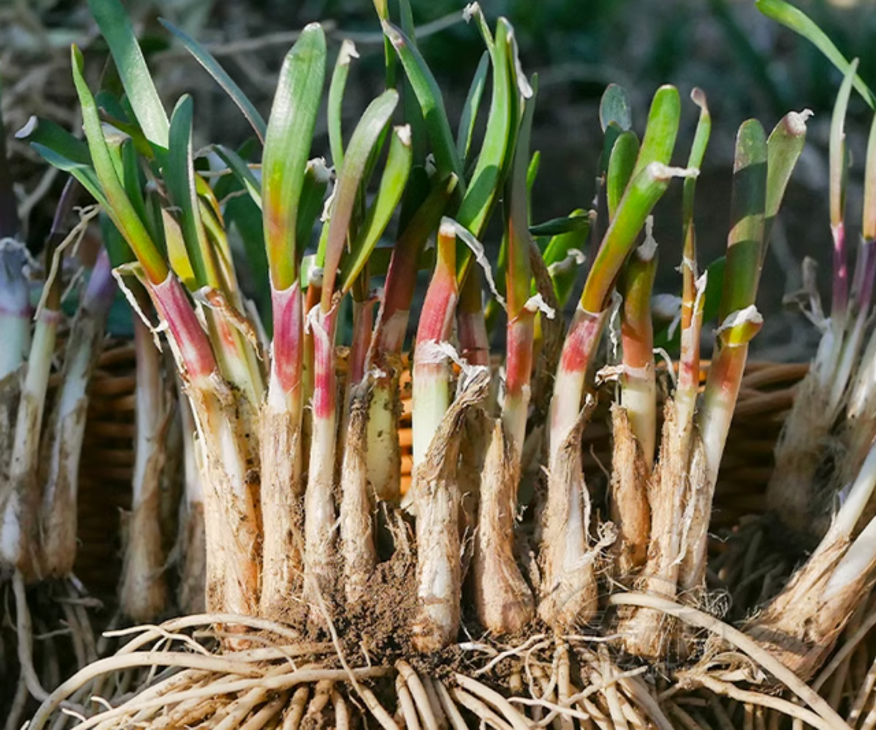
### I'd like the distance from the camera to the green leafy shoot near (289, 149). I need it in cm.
approx. 38.0 cm

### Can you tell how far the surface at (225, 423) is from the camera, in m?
approx. 0.417 m

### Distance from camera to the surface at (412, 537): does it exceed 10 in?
yes

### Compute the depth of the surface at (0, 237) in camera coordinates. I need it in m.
approx. 0.477 m

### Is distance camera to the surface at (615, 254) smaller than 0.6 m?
yes

